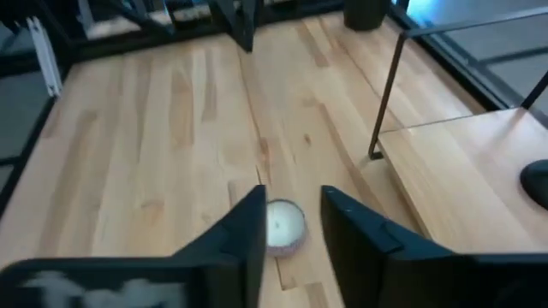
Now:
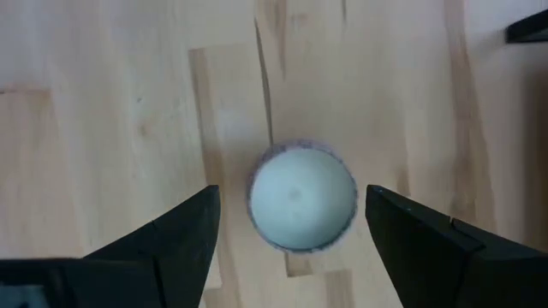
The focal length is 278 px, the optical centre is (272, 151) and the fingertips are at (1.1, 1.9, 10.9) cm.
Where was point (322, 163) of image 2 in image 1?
[288, 208]
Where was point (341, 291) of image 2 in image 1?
[318, 300]
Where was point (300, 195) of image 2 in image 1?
[279, 225]
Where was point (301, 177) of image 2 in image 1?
[279, 216]
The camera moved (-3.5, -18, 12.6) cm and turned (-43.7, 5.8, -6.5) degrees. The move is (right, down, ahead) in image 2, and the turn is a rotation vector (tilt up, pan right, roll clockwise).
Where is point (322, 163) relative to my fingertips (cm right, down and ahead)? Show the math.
In image 1: (288, 208)
Lens distortion: small
Without the rotation = (288, 208) rotated by (43.7, -5.8, 6.5) degrees = (265, -23)
Shift in y = -23 - 163 = -186 px
Pixels from centre = -23 - 151 = -174 px
Depth = (focal length × move down - pixels from centre × move ahead) / shift = (278 × (-18) - (-174) × 12.6) / (-186) = (-5004 - (-2192.4)) / (-186) = -2811.6 / (-186) = 15.1 cm
Right of the camera = (x - centre x) × depth / focal length = (322 - 272) × 15.1 / 278 = 2.7 cm
Down from the camera = (y - centre y) × depth / focal length = (163 - 151) × 15.1 / 278 = 0.7 cm
From the fingertips = (right, down, depth) - fingertips = (2.7, 0.7, 15.1) - (1.1, 1.9, 10.9) = (1.6, -1.2, 4.2) cm
If I closed now, would that point be between the fingertips? no
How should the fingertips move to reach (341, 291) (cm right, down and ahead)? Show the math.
In image 1: (318, 300)
Lens distortion: small
Without the rotation = (318, 300) rotated by (43.7, -5.8, 6.5) degrees = (282, 76)
Shift in y = 76 - 291 = -215 px
Pixels from centre = 76 - 151 = -75 px
Depth = (focal length × move down - pixels from centre × move ahead) / shift = (278 × (-18) - (-75) × 12.6) / (-215) = (-5004 - (-945)) / (-215) = -4059 / (-215) = 18.9 cm
Right of the camera = (x - centre x) × depth / focal length = (341 - 272) × 18.9 / 278 = 4.7 cm
Down from the camera = (y - centre y) × depth / focal length = (291 - 151) × 18.9 / 278 = 9.5 cm
From the fingertips = (right, down, depth) - fingertips = (4.7, 9.5, 18.9) - (1.1, 1.9, 10.9) = (3.6, 7.6, 8.0) cm
If I closed now, would that point be between the fingertips? no
